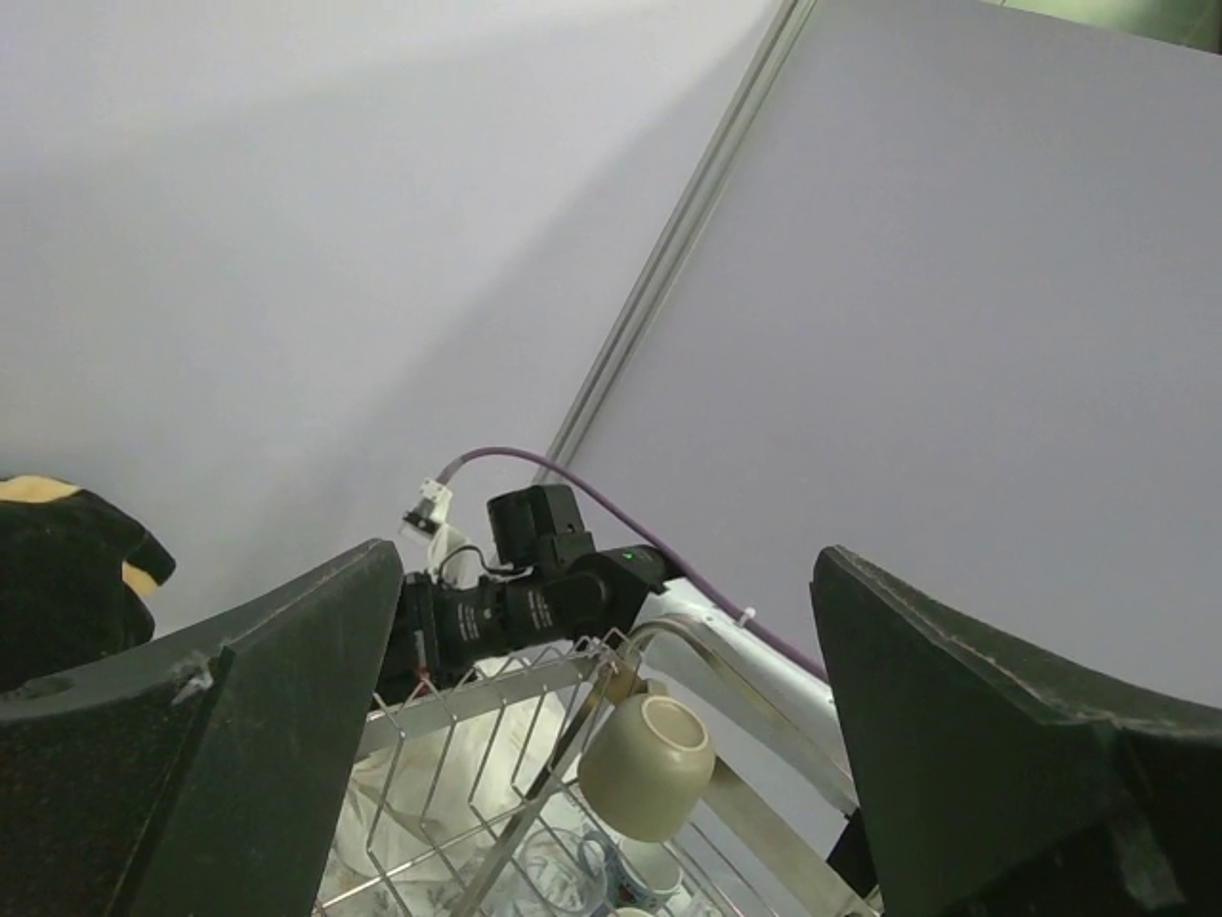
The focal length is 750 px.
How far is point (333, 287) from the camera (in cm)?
68.8
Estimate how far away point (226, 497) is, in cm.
73.9
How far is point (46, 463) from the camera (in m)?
0.603
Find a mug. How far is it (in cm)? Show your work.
Position in the image: (646, 765)
Endpoints: (612, 828), (682, 706)
Apparent span = sqrt((682 - 612)^2 + (828 - 706)^2) = 141 px
True span: about 7.2 cm
Depth = focal length * true span / apparent span = 750 * 7.2 / 141 = 38.3 cm
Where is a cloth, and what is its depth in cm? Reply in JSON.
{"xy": [79, 562], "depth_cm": 50.8}
